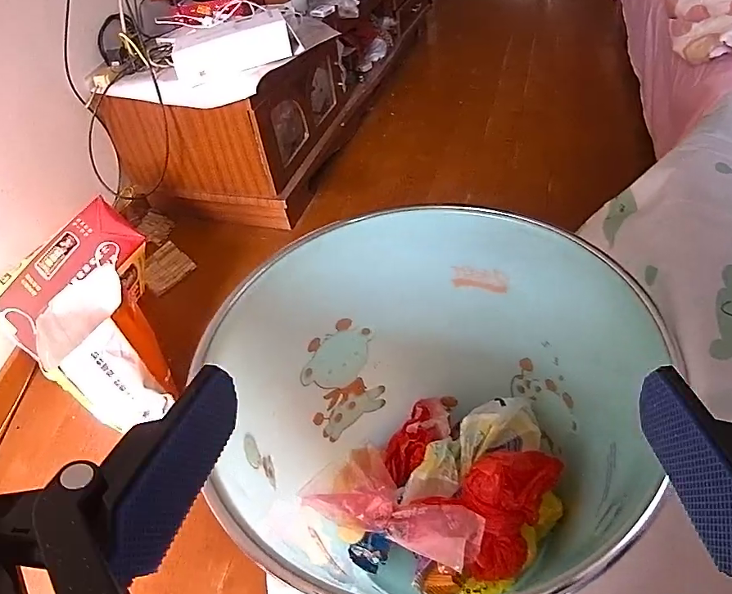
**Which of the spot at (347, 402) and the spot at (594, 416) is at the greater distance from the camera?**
spot at (347, 402)

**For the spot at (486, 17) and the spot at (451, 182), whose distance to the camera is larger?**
spot at (486, 17)

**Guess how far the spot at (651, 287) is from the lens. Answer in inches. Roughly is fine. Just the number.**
9

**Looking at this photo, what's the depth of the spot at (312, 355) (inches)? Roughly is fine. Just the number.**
13

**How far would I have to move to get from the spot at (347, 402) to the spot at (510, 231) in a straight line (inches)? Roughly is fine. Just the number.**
7

